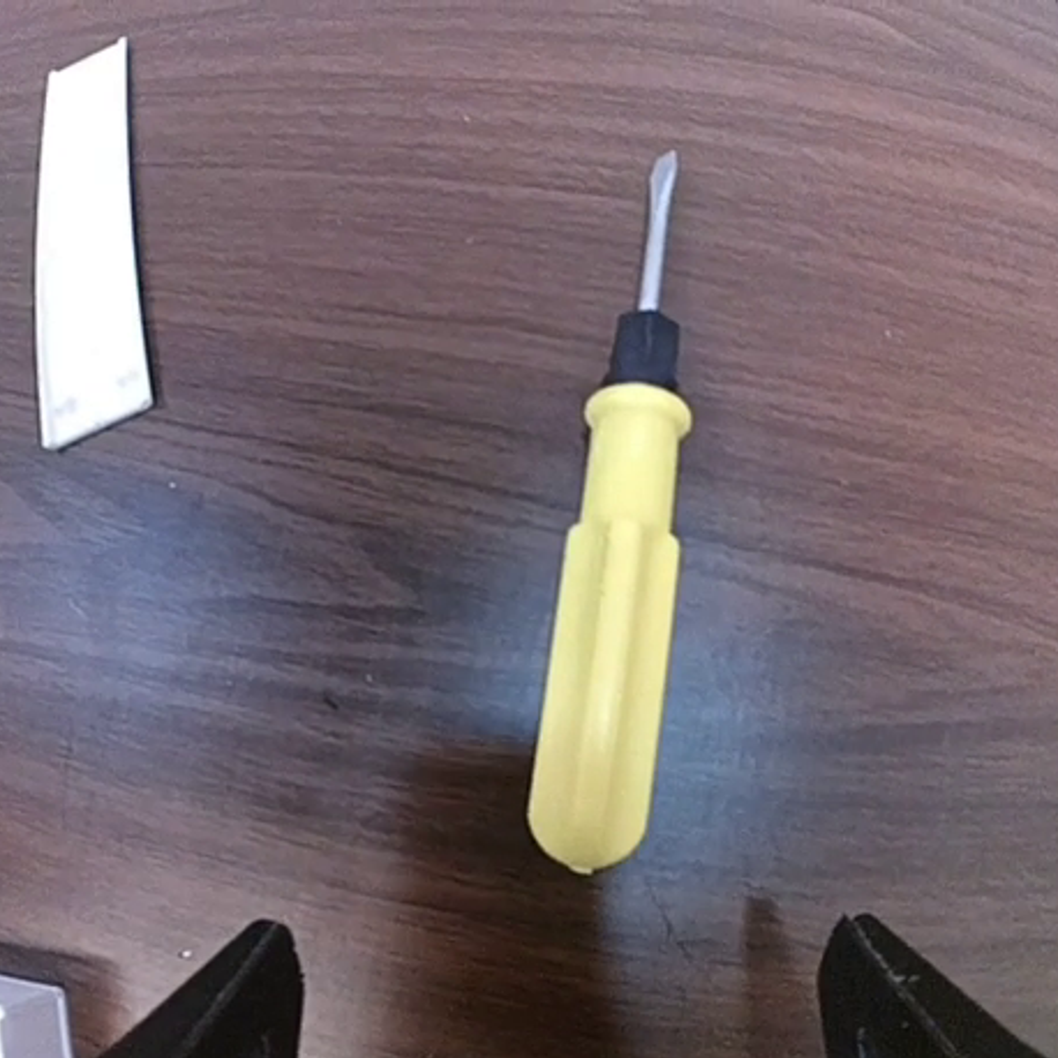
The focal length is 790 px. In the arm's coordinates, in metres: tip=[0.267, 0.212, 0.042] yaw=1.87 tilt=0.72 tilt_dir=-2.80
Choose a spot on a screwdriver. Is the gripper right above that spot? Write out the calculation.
Screwdriver: pixel (622, 555)
Spot straight below the gripper: (570, 924)
Offset right in the picture ≈ 0.010 m
Offset up in the picture ≈ 0.062 m
Picture right, in the arm's axes = (cos(yaw), sin(yaw)) = (cos(1.87), sin(1.87)) = (-0.295, 0.956)
Picture up, in the arm's axes = (-sin(yaw), cos(yaw)) = (-0.956, -0.295)
Move = offset right × picture right + offset up × picture up = 0.010 × (-0.295, 0.956) + 0.062 × (-0.956, -0.295) = (-0.062, -0.009) m
New position = tip + move = (0.267, 0.212) + (-0.062, -0.009) = (0.205, 0.203) m
Length of the move = √((-0.062)² + (-0.009)²) = 0.063 m
Lined up (within 0.02 m)? 0.063 ≥ 0.02, so no
